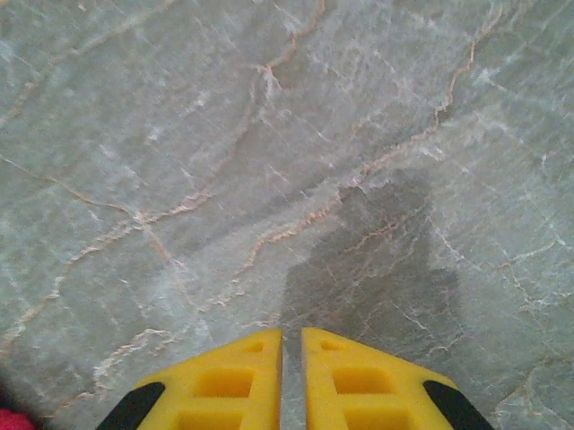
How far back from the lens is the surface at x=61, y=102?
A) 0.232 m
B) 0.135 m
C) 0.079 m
B
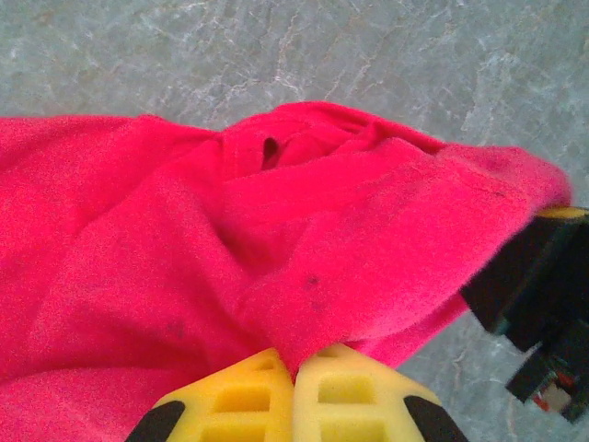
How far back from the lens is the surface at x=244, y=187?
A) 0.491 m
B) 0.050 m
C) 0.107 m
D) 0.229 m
D
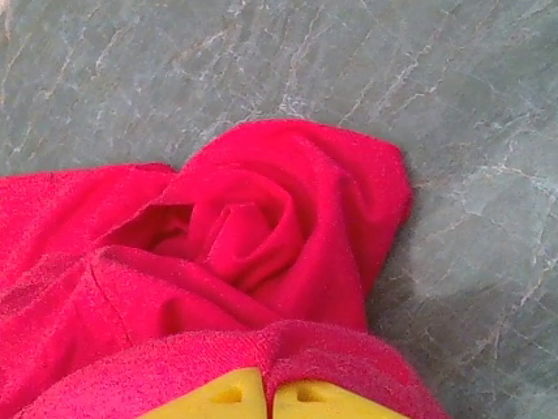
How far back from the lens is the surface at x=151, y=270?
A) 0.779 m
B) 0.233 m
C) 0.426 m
B
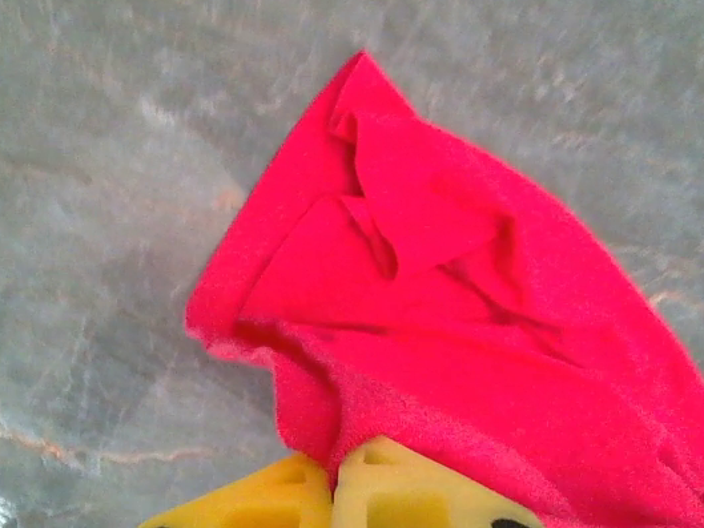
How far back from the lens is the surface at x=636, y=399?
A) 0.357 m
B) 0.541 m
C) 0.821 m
A
